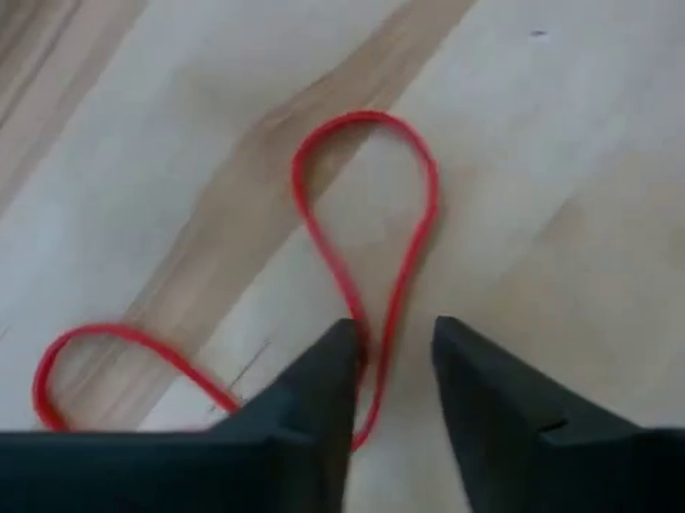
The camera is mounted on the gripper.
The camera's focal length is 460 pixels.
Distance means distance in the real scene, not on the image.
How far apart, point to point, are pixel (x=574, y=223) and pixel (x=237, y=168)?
6.8 cm.
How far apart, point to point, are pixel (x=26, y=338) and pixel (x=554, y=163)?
11.9 cm.
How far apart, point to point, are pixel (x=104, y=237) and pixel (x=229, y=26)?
5.0 cm.
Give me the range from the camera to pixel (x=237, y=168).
9.5 cm.
